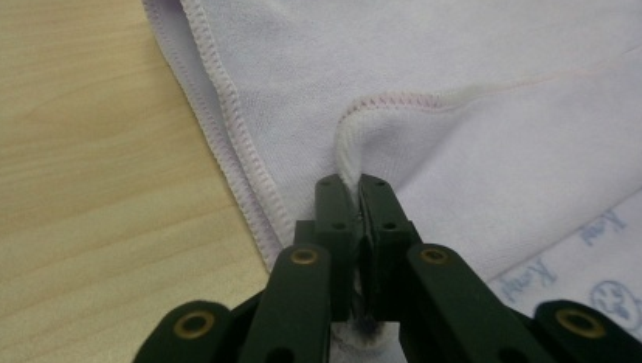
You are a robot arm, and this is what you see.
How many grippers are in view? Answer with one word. One
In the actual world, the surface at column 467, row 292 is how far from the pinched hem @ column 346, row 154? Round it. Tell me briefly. Just about 0.06 metres.
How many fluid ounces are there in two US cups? Two US cups hold 16 US fluid ounces.
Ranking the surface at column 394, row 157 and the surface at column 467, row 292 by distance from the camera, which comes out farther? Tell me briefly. The surface at column 394, row 157 is further.
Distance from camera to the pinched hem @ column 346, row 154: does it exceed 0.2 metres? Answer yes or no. no
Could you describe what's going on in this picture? A black gripper is pinching the stitched edge of a pale, whitish cloth. The cloth lies folded on a light wood-grain surface, and some blue printing shows at the lower right.
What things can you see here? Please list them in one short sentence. I can see a black gripper, a pale cloth with stitched edges, some blue printing and a light wooden surface.
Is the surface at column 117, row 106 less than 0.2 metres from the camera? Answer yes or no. yes
